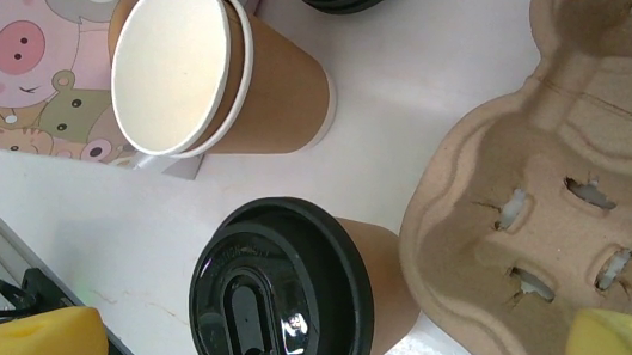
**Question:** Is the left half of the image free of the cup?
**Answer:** no

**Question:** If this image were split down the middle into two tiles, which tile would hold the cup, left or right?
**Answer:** left

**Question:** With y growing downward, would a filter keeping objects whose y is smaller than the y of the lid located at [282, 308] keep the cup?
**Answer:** yes

